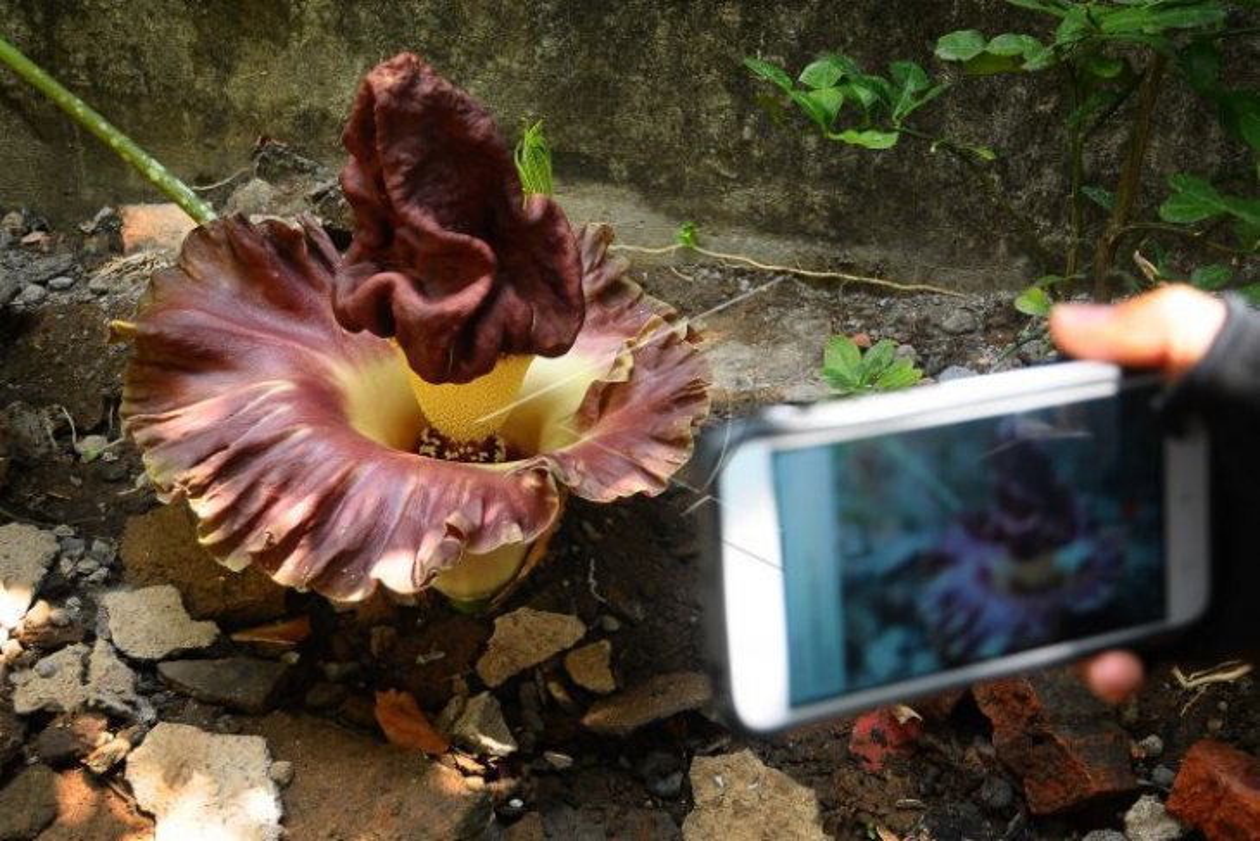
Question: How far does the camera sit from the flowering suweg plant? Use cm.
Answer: Roughly 125.6 cm

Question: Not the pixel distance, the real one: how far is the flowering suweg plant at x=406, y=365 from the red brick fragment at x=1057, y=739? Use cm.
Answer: Roughly 47.2 cm

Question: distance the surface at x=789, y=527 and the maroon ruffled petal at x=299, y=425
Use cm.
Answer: Roughly 38.1 cm

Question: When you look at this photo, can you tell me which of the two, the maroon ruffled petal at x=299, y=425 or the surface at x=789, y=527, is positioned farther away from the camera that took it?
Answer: The maroon ruffled petal at x=299, y=425

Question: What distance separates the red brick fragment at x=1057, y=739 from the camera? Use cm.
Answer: Roughly 118.3 cm

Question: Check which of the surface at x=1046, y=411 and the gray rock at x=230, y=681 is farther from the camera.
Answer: The gray rock at x=230, y=681

